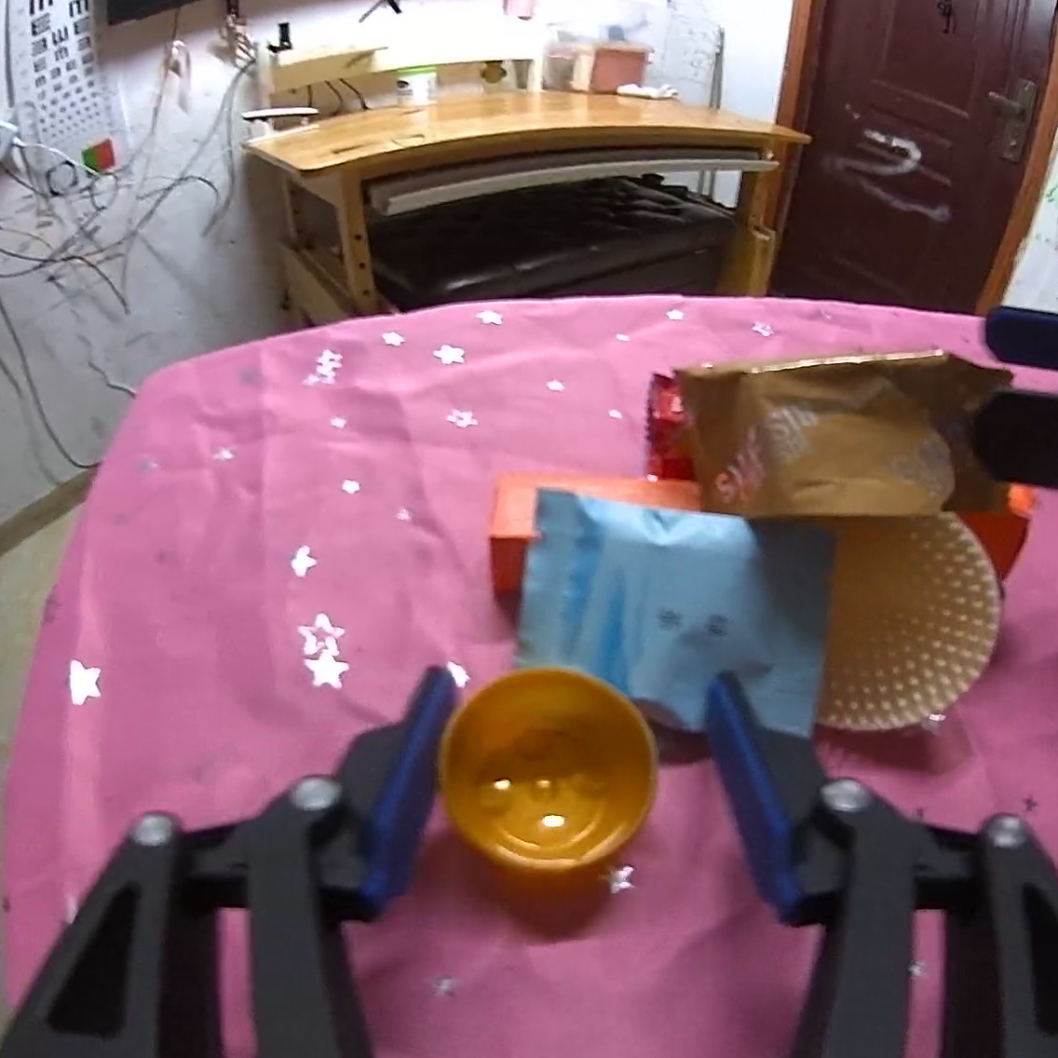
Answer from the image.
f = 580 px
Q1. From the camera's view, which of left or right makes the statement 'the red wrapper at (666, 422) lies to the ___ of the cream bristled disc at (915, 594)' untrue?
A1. right

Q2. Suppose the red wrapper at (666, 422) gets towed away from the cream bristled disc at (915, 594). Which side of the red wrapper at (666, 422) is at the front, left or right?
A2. left

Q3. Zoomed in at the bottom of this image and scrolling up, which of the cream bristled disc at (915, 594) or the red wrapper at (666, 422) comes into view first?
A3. the cream bristled disc

